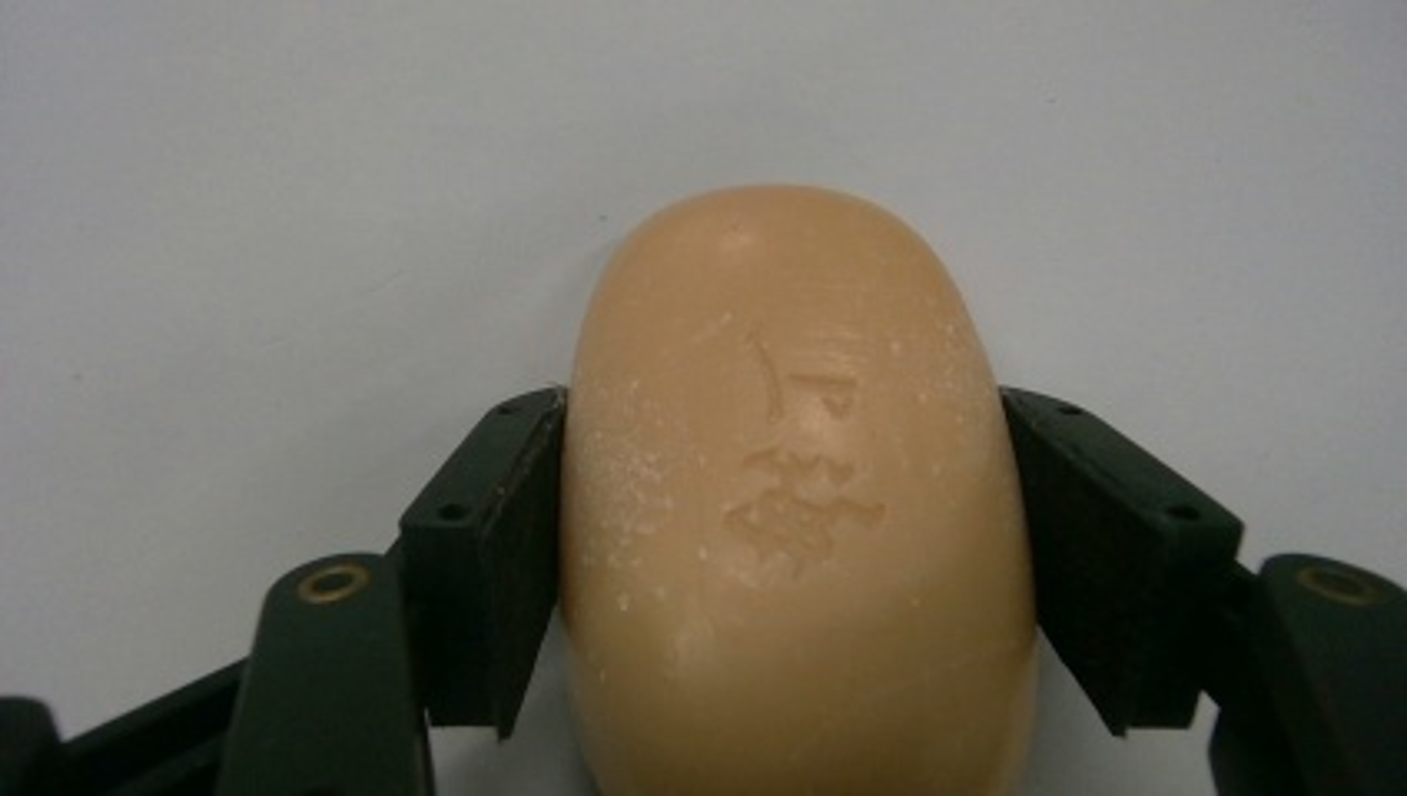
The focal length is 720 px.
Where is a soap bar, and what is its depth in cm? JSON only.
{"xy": [798, 611], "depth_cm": 6.8}
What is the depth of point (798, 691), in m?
0.066
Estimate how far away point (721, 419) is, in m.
0.076
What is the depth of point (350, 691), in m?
0.053
